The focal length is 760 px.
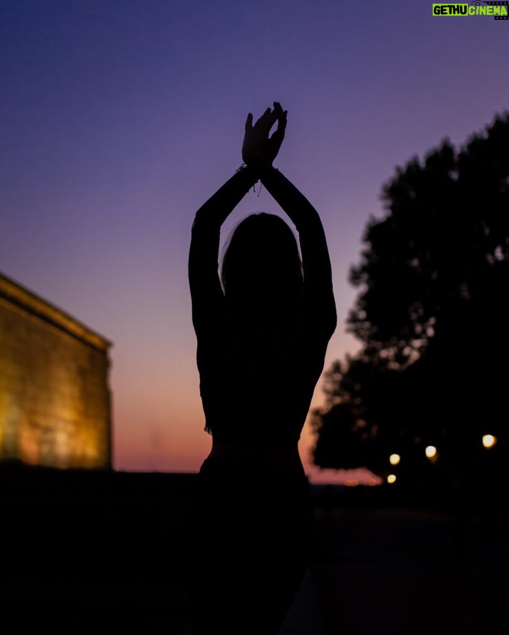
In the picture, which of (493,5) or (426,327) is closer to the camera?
(493,5)

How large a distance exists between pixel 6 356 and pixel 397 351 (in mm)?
17310

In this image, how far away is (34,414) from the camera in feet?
86.3

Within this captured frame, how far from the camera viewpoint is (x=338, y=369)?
1820 inches

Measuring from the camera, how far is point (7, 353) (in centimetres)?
2470

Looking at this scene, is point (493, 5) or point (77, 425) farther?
point (77, 425)

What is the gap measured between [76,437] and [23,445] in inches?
232

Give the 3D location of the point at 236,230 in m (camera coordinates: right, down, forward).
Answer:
(-0.05, -0.25, 2.17)

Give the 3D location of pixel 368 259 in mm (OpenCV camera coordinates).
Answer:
(5149, -2624, 34375)

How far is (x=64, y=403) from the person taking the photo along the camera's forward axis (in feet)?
97.9

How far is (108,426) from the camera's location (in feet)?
116

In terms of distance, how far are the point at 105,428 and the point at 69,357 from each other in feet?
16.9

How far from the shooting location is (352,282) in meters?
35.0

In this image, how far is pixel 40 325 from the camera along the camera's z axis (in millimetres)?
27922

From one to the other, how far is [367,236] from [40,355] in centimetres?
1529

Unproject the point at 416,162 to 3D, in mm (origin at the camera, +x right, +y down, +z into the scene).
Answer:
(7031, -6708, 32938)

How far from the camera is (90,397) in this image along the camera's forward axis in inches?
1315

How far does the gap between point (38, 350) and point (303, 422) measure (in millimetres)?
26693

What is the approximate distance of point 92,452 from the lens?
32750mm

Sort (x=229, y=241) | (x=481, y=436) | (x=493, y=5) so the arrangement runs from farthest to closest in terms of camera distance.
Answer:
(x=481, y=436) > (x=493, y=5) > (x=229, y=241)

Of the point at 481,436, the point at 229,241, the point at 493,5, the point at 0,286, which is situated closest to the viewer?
the point at 229,241

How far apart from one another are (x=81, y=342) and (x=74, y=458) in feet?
17.2
